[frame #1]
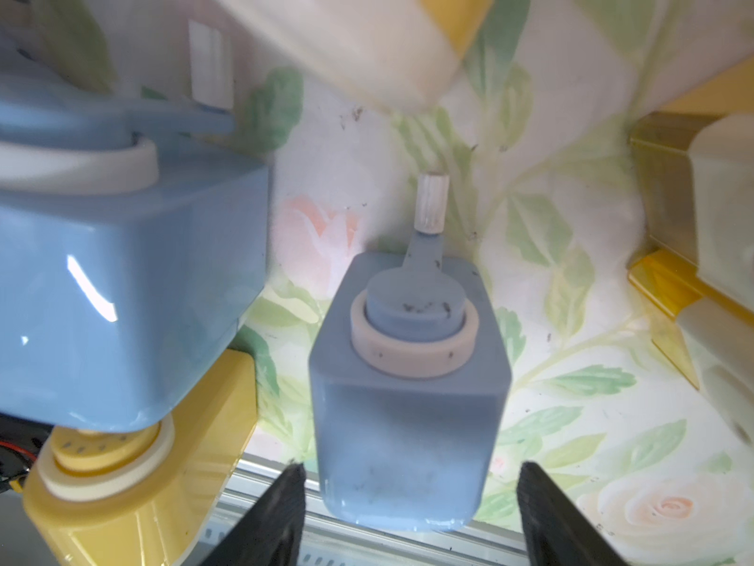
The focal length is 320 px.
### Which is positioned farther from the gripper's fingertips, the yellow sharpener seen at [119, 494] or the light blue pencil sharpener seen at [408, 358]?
yellow sharpener

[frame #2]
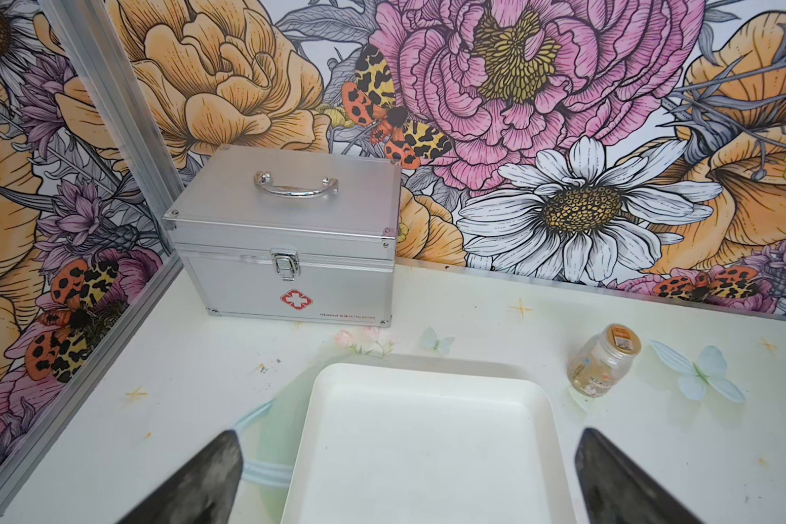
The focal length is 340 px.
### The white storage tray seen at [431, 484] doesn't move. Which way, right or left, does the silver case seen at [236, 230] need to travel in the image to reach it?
right

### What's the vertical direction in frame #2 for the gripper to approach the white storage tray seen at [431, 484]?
down

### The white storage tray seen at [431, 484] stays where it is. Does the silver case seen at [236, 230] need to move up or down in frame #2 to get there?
down

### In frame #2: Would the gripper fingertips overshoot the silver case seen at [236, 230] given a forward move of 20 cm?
no

